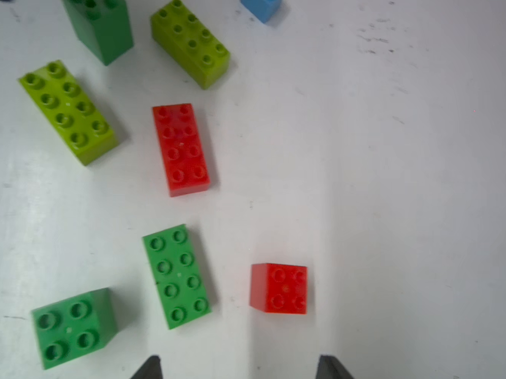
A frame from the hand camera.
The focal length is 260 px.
Input: Would the lime brick at <53, 88> turn out narrow enough for fingers spreading to 2 cm? (Y/N)
Output: N
Input: Does the dark green brick at <76, 326> have to shift right or left so it's in the horizontal middle of the photo?
Output: Right
Input: what move in the camera's directions, left/right, up/down and forward/back, gets the dark green brick at <76, 326> to where the lime brick at <53, 88> is?
Output: 3.9 cm to the left; 14.6 cm up; 3.6 cm forward
